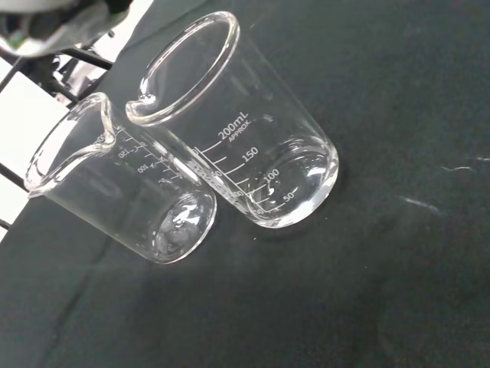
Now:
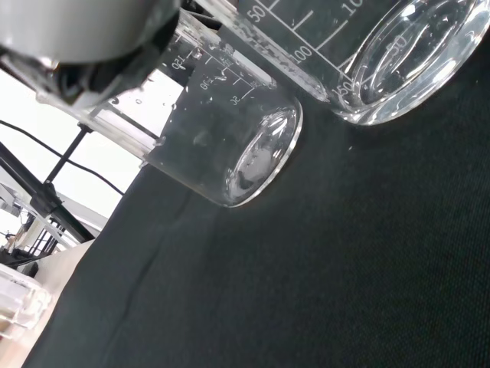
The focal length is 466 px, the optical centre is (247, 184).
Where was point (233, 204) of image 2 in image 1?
[162, 261]
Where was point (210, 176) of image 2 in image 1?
[145, 240]
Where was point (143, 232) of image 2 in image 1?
[56, 269]
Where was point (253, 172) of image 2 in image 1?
[178, 238]
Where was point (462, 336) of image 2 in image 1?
[319, 357]
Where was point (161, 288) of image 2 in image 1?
[96, 322]
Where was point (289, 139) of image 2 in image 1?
[206, 220]
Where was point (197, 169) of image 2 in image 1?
[136, 235]
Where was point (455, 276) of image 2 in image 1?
[315, 327]
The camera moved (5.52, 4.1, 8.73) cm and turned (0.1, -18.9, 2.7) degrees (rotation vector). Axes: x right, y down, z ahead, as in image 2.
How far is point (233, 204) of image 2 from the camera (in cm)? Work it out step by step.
Match in image 1: (162, 261)
Lens distortion: small
Without the rotation = (162, 261) rotated by (-0.1, 18.9, -2.7) degrees = (321, 262)
Parallax in x = 321 - 233 = 88 px
Pixels from centre = 321 - 247 = 74 px
Depth = (focal length * move right - pixels from centre * move ahead) / parallax = (466 * 5.52 - 74 * 8.73) / 88 = (2572.32 - 646.02) / 88 = 1926.3 / 88 = 21.9 cm
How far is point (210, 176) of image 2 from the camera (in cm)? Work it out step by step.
Match in image 1: (145, 240)
Lens distortion: small
Without the rotation = (145, 240) rotated by (-0.1, 18.9, -2.7) degrees = (303, 241)
Parallax in x = 303 - 210 = 93 px
Pixels from centre = 303 - 247 = 56 px
Depth = (focal length * move right - pixels from centre * move ahead) / parallax = (466 * 5.52 - 56 * 8.73) / 93 = (2572.32 - 488.88) / 93 = 2083.44 / 93 = 22.4 cm
